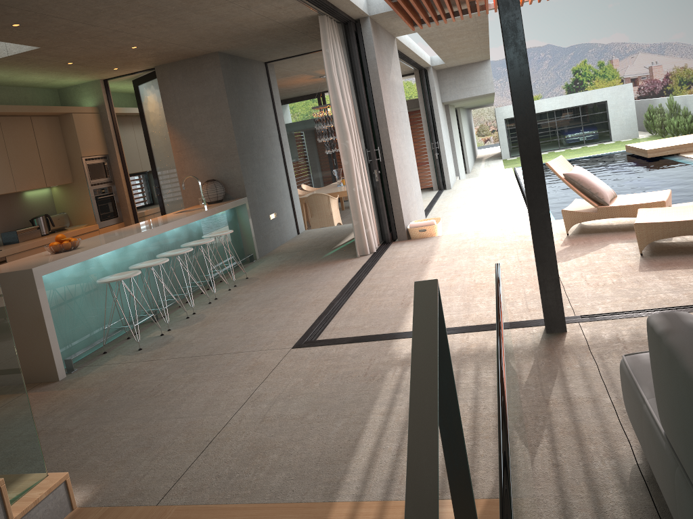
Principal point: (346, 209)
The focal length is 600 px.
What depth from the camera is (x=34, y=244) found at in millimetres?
7234

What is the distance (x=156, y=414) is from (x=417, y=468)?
275cm

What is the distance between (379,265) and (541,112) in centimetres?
2722

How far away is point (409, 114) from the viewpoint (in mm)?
20321

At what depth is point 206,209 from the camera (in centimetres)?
752

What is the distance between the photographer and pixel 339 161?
21211mm

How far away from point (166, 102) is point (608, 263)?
622 centimetres

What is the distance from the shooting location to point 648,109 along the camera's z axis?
29133 mm

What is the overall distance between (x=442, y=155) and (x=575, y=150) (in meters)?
16.2

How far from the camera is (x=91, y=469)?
3075mm

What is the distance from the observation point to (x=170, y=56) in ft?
26.2

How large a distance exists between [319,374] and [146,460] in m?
1.15

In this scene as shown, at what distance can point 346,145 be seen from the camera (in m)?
7.24

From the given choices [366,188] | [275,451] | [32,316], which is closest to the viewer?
[275,451]

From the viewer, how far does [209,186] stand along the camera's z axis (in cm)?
823

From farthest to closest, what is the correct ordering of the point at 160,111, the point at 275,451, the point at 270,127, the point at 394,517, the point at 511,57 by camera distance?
the point at 270,127 > the point at 160,111 > the point at 511,57 > the point at 275,451 > the point at 394,517

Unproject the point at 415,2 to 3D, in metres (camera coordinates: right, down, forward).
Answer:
(0.77, -2.30, 6.64)

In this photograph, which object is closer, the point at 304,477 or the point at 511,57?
the point at 304,477

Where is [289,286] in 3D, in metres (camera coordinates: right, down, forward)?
(-0.61, 0.83, 6.41)

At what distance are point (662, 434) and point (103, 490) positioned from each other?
243cm

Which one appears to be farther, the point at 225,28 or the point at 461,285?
the point at 225,28

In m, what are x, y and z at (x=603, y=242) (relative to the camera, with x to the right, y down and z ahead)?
(2.55, 0.33, 5.94)

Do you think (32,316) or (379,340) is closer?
(379,340)
